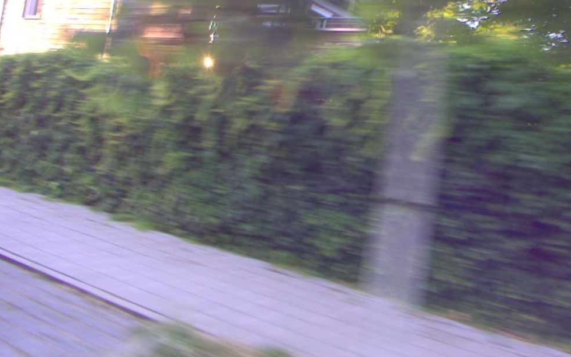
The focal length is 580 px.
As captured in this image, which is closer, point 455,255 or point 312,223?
point 455,255

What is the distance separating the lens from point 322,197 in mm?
6878

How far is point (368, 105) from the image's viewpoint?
6075 millimetres

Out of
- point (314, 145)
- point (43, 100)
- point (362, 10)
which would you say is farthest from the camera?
point (43, 100)

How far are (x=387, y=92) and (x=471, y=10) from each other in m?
2.69

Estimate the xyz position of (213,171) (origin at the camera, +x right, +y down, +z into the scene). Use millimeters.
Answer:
(-929, -96, 7845)

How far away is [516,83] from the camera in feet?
16.4

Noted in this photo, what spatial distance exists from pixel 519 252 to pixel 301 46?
4112 millimetres

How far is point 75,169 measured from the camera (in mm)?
10012

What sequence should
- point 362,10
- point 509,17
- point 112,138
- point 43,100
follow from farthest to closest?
1. point 43,100
2. point 112,138
3. point 362,10
4. point 509,17

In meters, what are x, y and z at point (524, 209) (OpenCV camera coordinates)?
(2.28, 0.29, 5.28)

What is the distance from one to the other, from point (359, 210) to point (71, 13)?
1243 centimetres

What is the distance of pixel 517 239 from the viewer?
5.67 meters

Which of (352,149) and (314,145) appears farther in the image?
(314,145)

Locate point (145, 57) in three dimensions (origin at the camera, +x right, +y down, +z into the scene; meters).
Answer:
(-0.60, -0.51, 2.56)

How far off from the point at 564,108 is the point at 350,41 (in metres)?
2.83

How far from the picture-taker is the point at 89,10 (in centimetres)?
1563

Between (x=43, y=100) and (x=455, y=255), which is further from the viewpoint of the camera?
(x=43, y=100)

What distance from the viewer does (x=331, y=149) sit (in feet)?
21.8

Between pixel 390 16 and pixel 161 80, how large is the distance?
1.31 metres

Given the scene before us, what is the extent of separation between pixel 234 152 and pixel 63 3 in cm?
1110

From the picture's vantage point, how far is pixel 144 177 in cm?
873

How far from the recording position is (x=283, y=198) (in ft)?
22.9
